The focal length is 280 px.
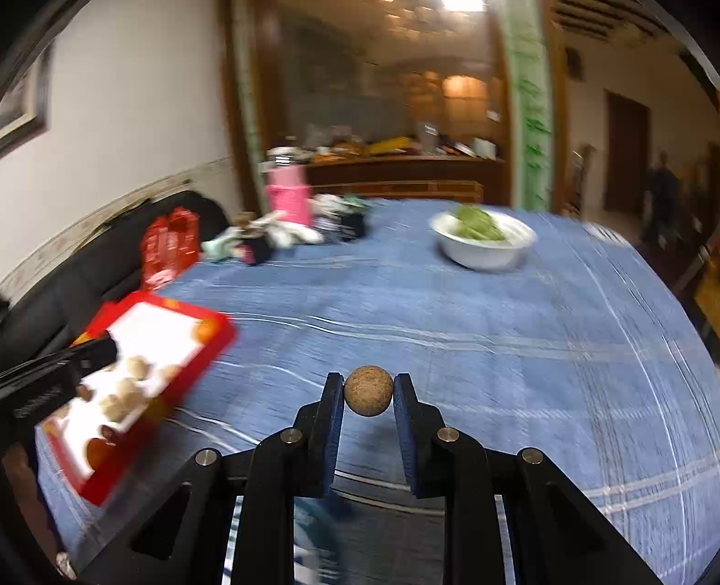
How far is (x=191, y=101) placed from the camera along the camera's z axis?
1233mm

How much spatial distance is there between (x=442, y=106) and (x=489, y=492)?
141.7 cm

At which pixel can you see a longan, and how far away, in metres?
[368, 391], 0.109 metres

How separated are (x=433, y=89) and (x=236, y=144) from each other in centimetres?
114.9

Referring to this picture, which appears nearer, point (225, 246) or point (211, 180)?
point (225, 246)

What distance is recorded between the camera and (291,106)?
4.466ft

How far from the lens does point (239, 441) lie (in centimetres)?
18.0

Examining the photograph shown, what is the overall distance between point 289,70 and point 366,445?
1808 mm

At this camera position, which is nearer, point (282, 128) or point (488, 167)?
point (488, 167)

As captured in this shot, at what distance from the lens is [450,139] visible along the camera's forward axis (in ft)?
3.64

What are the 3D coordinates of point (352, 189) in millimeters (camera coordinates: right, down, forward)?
(-35, -475, 1249)

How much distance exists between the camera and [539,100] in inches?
33.15

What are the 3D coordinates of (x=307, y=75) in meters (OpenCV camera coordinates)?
(-0.299, -1.224, 1.225)

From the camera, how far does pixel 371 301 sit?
32.5 cm

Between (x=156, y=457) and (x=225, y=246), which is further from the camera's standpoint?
(x=225, y=246)

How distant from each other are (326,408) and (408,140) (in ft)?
4.35

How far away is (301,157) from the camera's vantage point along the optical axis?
51.06 inches

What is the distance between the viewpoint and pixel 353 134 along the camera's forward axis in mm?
1320
